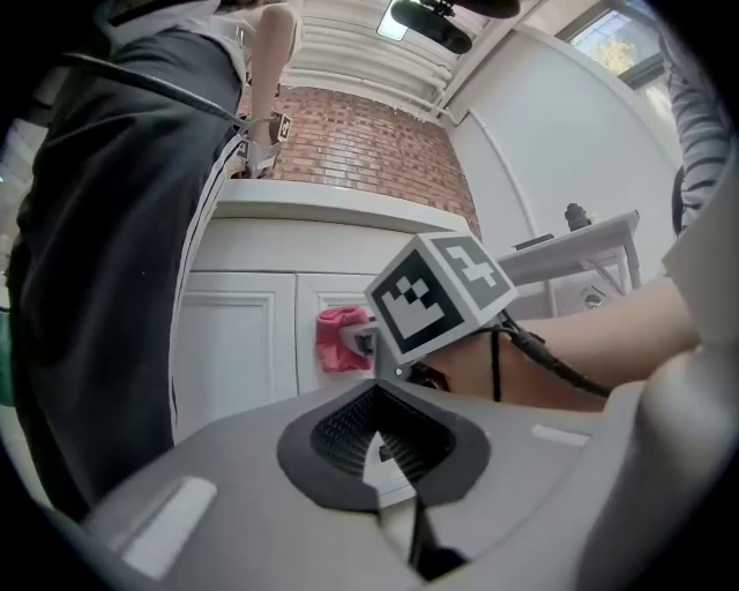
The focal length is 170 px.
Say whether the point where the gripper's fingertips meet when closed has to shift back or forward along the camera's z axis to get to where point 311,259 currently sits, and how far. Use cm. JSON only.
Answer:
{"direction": "forward", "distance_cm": 16.0}

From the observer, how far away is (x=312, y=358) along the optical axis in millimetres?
246

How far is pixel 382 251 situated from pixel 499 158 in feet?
5.79

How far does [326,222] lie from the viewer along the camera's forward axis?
28.9 cm

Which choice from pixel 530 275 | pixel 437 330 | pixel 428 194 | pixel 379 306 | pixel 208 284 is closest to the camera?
pixel 437 330

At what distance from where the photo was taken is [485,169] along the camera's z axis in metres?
1.23

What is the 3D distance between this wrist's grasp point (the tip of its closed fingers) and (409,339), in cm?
2.9

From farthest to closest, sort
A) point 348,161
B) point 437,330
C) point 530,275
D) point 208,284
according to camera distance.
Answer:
point 348,161 > point 530,275 > point 208,284 > point 437,330

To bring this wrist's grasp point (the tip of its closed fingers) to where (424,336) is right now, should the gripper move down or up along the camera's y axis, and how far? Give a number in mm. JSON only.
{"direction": "up", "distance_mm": 27}

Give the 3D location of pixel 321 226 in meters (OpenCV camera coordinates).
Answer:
(-0.085, -0.116, 0.285)

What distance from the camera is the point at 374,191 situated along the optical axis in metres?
0.97

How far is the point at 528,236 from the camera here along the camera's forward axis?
0.99m

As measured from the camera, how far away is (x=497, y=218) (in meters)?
1.19

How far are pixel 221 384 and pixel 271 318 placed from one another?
13.2cm

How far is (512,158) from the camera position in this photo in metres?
1.01

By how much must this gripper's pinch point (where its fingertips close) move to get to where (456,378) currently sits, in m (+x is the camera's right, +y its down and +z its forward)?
(0.059, 0.013, 0.010)

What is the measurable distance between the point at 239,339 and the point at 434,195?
55.40 inches

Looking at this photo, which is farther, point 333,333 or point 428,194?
point 428,194

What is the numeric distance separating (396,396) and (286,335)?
20.9 cm

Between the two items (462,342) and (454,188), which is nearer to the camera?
(462,342)

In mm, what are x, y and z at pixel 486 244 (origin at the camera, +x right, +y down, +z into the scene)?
(974, -414, 1279)

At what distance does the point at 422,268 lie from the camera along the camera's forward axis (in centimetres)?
10.4

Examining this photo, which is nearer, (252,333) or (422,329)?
(422,329)

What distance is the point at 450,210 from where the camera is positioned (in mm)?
1195

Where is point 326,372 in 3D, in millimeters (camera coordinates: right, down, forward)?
(-62, 110, 227)

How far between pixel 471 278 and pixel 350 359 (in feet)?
0.60
